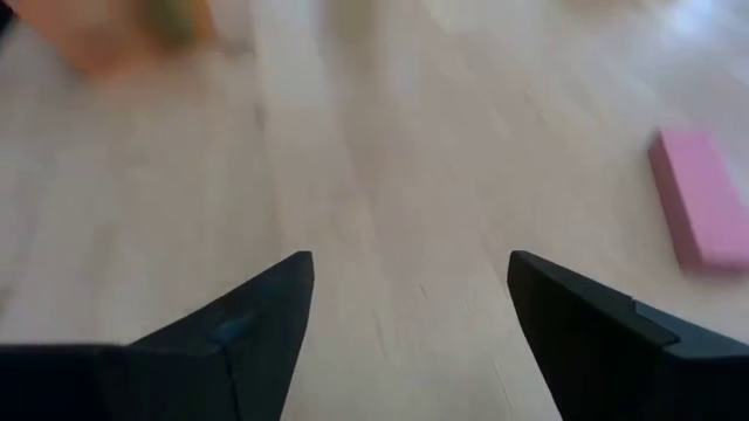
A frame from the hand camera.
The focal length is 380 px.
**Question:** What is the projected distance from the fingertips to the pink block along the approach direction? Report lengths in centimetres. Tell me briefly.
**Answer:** 6.1 centimeters.

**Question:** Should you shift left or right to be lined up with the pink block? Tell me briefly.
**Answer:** Right, that's it.

